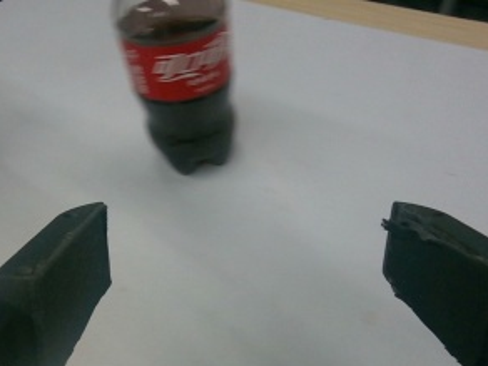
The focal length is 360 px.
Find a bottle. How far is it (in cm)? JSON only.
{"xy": [172, 30], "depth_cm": 18.2}
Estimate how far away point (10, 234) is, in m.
0.238
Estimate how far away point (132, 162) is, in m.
0.267
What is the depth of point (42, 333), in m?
0.066
